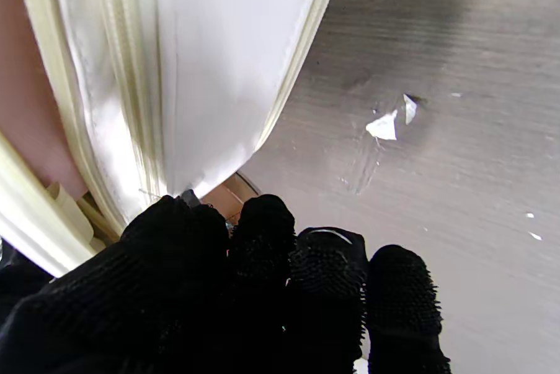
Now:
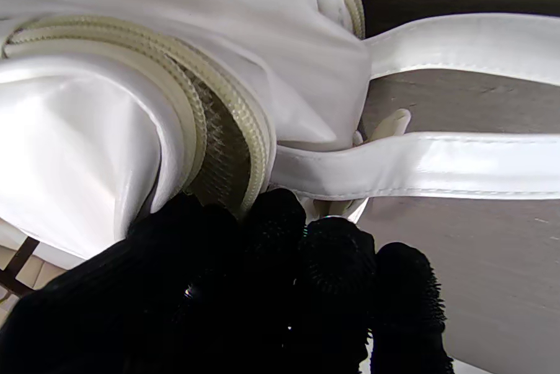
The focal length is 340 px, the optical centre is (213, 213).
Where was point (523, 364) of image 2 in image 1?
out of view
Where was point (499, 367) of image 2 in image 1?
out of view
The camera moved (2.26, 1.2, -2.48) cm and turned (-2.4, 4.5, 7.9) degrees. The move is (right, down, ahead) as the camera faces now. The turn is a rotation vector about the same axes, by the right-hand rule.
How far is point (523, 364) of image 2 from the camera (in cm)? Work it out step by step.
Same point in image 1: out of view, so can't triangulate
Depth ≈ 32.5 cm
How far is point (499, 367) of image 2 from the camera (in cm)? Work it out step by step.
Same point in image 1: out of view, so can't triangulate
Depth ≈ 36.4 cm
